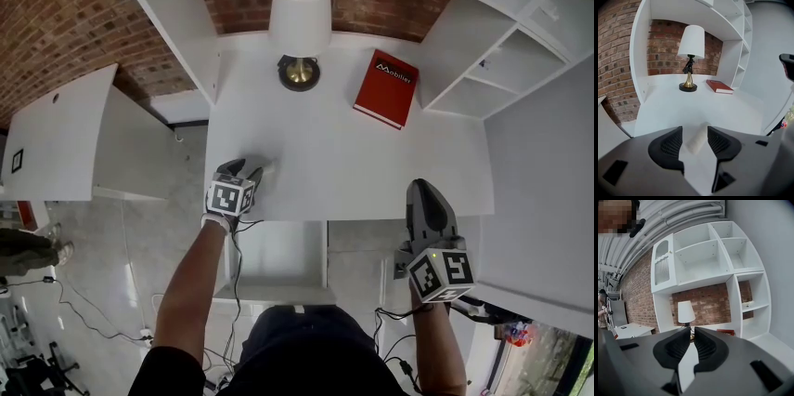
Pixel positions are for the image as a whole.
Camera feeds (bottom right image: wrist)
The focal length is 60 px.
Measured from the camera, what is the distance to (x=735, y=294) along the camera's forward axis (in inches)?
15.53

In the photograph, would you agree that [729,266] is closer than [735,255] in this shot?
Yes

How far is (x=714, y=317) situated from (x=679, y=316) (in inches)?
16.75

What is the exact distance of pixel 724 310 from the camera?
0.659m

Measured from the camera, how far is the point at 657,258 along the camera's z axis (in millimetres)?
487

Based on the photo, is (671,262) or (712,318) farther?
(712,318)

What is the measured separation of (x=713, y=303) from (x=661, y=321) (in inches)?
24.11

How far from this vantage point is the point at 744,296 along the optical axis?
1.981 feet

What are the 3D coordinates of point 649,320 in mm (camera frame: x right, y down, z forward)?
(-918, 458, 956)

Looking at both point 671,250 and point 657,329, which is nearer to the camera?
point 671,250

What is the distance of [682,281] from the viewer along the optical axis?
1.801 ft

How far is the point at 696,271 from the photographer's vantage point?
66.1 cm

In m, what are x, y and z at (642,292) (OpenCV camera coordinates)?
(-1.144, -0.122, 1.005)

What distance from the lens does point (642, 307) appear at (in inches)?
39.79

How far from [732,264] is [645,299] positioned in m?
1.554

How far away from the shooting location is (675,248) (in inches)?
18.41

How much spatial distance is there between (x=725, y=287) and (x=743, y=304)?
27.3 centimetres

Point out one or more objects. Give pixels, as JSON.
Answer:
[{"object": "person", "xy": [599, 305]}]
